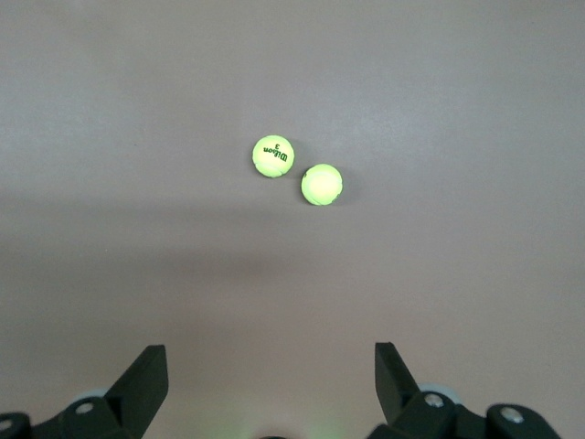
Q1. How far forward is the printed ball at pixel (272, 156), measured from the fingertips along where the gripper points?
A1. about 0.412 m

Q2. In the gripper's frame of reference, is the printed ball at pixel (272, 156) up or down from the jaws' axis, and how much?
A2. up 0.114 m

